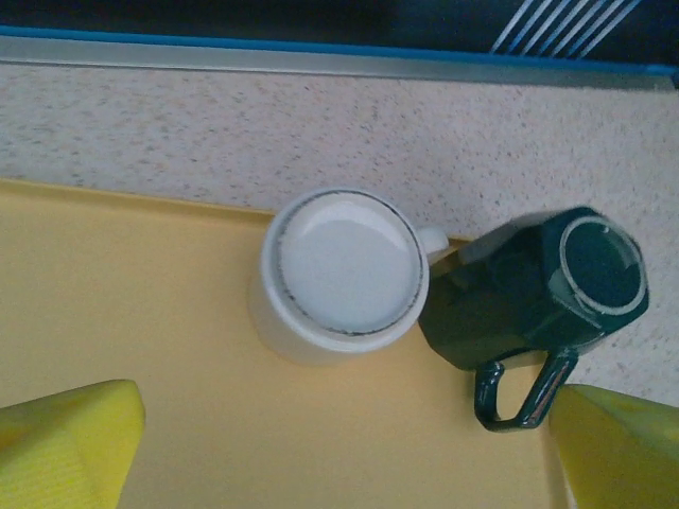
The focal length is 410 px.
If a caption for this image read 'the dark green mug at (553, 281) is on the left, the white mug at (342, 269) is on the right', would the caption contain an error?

yes

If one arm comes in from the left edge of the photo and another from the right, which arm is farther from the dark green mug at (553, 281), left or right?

left

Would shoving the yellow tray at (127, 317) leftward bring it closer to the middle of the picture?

no

